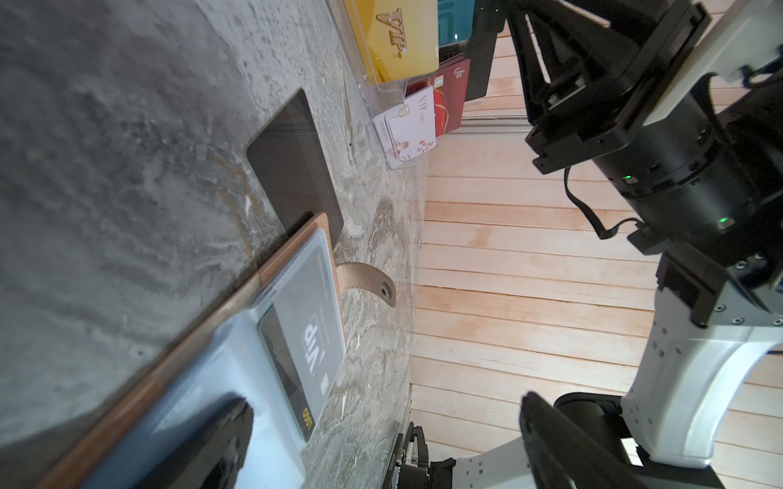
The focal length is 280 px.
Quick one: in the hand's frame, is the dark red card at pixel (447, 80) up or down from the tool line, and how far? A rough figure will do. 4 inches up in the tool frame.
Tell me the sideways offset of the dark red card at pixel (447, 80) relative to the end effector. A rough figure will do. Something like 2 inches right.
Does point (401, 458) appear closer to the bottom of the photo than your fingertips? Yes.
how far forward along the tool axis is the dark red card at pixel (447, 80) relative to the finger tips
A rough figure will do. 8 inches along the approach axis.
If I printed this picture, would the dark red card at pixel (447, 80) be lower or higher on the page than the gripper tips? In the picture, the dark red card at pixel (447, 80) appears higher than the gripper tips.
